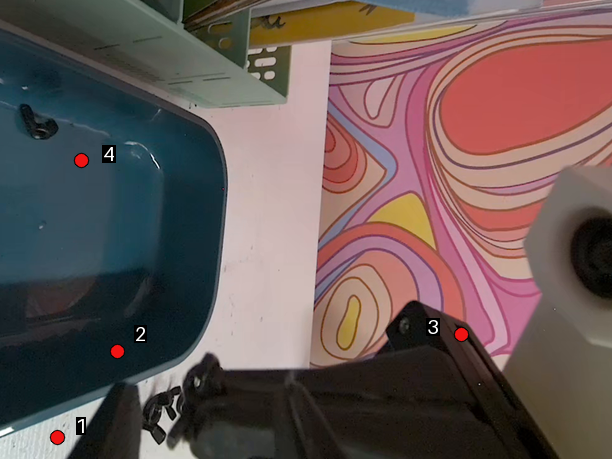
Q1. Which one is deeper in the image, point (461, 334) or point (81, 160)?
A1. point (81, 160)

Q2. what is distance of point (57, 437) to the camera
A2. approx. 273mm

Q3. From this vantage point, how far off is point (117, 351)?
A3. approx. 273mm

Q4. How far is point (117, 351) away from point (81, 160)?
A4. approx. 125mm

